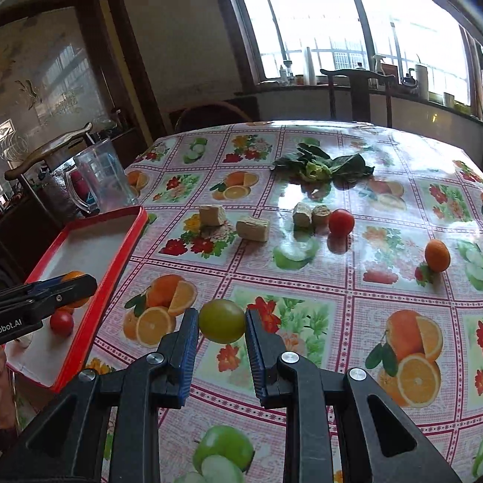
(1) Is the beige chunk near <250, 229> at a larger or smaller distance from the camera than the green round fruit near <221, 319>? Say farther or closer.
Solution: farther
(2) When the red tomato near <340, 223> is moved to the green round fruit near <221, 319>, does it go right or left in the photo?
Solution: left
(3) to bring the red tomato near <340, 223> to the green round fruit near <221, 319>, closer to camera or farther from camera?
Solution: closer
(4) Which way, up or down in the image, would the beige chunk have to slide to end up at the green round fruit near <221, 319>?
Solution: down
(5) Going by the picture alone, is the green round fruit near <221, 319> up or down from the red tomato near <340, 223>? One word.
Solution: down
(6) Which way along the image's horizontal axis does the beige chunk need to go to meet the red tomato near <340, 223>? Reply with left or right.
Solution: right
